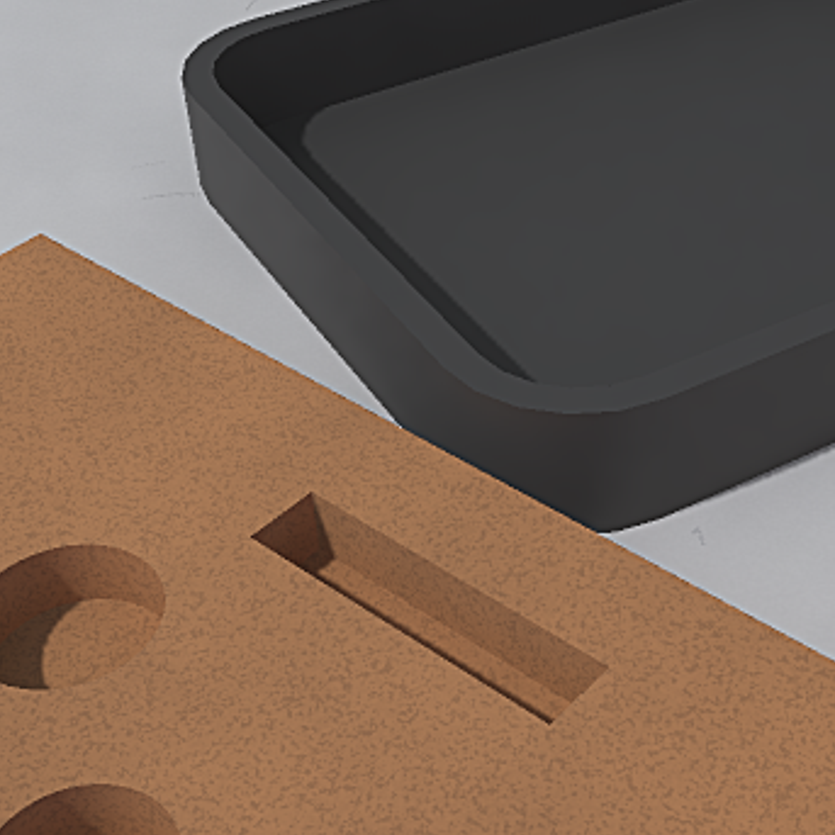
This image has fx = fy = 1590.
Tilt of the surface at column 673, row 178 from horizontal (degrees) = 0
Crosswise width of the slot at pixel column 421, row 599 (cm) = 1.2
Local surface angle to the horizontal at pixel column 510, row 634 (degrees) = 90
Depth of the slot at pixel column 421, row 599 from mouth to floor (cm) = 1.2
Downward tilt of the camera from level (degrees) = 39
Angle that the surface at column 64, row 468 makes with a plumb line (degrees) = 90
